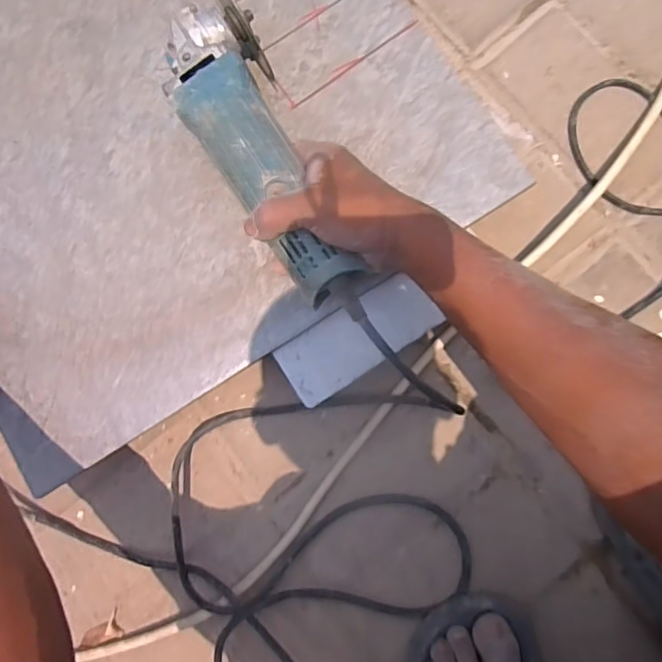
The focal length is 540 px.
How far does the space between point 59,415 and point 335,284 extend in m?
0.274

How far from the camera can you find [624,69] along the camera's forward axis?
51.9 cm

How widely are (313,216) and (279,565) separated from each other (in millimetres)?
340

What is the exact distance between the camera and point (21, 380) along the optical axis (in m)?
0.468

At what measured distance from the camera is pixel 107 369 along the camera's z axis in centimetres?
46.3

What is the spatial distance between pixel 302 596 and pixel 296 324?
0.262 m

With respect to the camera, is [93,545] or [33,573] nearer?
[33,573]

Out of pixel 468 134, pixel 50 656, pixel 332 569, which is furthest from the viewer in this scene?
pixel 332 569

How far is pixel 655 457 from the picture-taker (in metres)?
0.273

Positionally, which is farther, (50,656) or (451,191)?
(451,191)

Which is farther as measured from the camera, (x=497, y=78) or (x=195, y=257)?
(x=497, y=78)

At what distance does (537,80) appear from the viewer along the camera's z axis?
52.2 cm

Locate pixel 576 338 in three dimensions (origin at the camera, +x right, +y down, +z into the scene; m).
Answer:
(0.128, 0.002, 0.298)

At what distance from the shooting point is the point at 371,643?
1.712 feet

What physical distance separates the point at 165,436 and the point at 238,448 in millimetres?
76

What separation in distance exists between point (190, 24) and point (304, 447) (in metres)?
0.384

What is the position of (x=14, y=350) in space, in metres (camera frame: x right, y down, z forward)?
(-0.284, 0.015, 0.468)

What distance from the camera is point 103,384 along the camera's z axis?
462 mm

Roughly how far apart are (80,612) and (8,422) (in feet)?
0.696

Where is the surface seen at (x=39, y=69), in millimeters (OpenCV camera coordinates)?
(-270, -242, 465)

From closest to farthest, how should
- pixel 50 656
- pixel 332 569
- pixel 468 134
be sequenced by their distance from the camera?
pixel 50 656 < pixel 468 134 < pixel 332 569

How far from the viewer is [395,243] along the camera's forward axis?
1.186 feet

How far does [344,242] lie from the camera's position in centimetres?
36.4
